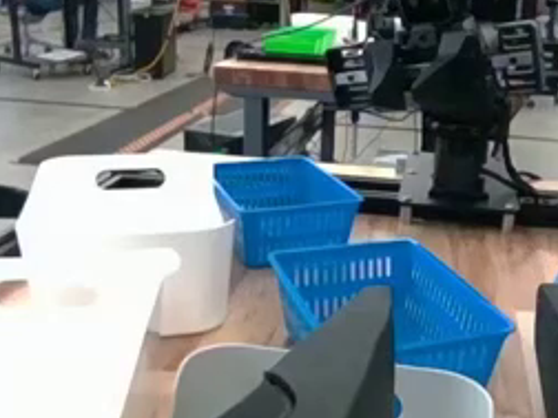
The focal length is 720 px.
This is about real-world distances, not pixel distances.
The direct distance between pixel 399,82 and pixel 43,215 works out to 13 inches.
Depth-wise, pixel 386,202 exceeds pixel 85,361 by 14 inches.
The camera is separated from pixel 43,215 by 21 inches.
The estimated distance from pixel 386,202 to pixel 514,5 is 10 inches.
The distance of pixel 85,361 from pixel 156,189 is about 10 inches.
